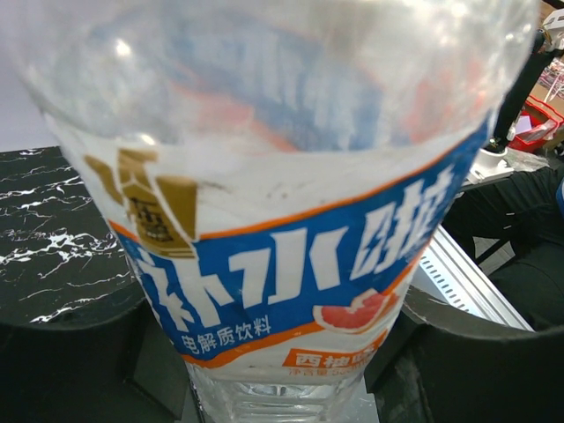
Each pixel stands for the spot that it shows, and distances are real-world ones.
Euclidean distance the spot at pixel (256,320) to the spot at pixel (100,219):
62 cm
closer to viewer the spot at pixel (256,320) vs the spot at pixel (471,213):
The spot at pixel (256,320)
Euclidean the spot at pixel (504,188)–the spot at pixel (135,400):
111 cm
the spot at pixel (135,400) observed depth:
8 cm
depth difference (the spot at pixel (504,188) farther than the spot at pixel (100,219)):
36 cm
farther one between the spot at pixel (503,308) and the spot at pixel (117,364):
The spot at pixel (503,308)
